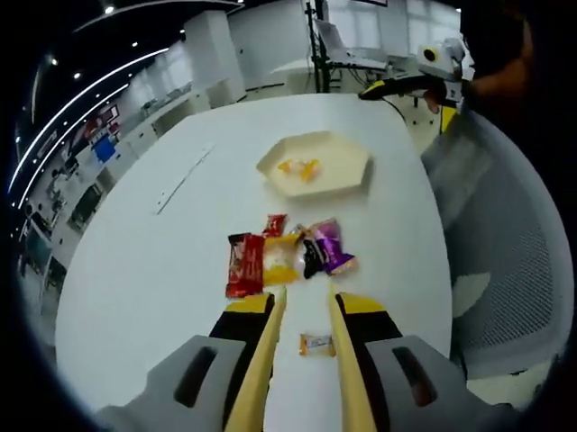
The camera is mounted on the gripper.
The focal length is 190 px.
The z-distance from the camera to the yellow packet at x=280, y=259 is 22.7 cm.
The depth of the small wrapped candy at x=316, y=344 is 16.8 cm.
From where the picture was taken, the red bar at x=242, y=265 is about 22.6 cm away.
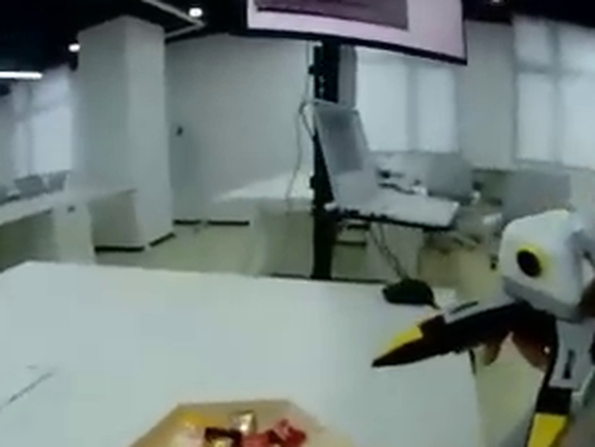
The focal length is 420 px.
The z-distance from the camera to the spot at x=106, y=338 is 62.6 cm.
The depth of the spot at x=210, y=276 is 94.2 cm.
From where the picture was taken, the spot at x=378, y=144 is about 464.5 cm away.
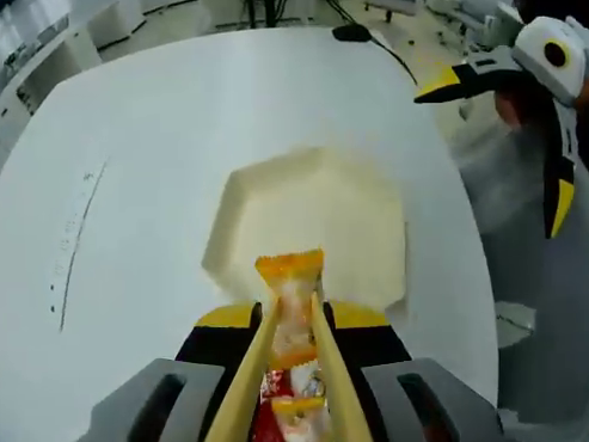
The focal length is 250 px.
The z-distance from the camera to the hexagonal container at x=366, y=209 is 28.6 cm.
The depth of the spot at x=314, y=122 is 35.5 cm.
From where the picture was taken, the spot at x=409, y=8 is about 151.7 cm away.
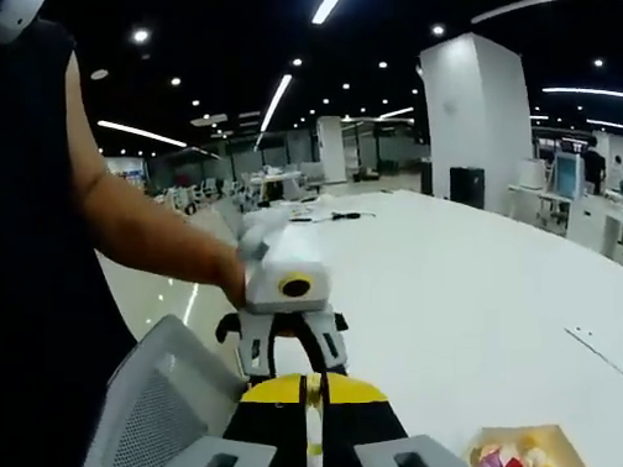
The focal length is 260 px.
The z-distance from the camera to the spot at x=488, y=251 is 70.0 cm.
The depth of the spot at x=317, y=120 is 559.4 cm.
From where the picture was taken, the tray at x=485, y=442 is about 16.9 cm away.
